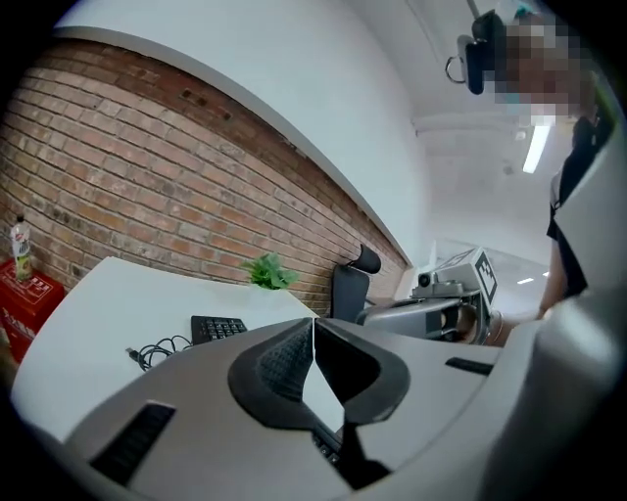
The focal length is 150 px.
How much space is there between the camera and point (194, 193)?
17.30 inches

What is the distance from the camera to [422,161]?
62.76 inches

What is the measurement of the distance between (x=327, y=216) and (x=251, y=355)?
876 mm

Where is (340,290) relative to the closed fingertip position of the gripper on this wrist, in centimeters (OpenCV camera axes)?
(17.9, 22.0, 81.9)

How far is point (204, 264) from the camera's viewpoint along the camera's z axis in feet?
1.697

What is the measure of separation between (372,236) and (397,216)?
0.312 meters

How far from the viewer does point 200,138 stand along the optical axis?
0.393m

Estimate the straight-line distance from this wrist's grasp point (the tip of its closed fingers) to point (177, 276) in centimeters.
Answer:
57.4

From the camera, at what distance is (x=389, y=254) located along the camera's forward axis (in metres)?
1.729

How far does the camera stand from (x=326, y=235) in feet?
3.025

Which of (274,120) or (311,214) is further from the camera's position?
(311,214)

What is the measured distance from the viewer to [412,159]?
1336 mm

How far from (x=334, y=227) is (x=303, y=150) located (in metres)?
0.500

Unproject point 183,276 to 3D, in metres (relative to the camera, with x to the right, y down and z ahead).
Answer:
(-0.469, 0.105, 0.441)

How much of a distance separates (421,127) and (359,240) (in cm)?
172.2

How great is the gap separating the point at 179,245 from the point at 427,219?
321.5 centimetres

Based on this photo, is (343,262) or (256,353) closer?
(256,353)

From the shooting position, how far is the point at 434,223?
2.345m

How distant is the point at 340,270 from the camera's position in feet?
3.124

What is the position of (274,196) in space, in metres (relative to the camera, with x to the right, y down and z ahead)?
(-0.168, -0.238, 0.648)

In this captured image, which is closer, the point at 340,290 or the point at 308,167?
the point at 308,167

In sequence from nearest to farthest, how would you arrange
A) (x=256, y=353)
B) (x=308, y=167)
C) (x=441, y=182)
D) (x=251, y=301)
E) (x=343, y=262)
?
1. (x=256, y=353)
2. (x=251, y=301)
3. (x=308, y=167)
4. (x=343, y=262)
5. (x=441, y=182)

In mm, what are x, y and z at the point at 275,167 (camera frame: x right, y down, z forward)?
(-161, -364, 614)

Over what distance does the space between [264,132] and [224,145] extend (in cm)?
18.2

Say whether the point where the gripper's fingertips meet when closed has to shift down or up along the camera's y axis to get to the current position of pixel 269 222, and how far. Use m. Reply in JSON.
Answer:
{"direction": "up", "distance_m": 0.171}

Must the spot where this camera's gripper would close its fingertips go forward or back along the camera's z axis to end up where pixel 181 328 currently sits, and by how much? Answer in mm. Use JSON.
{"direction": "forward", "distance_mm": 130}

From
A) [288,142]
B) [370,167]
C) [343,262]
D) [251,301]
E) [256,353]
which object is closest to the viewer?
[256,353]
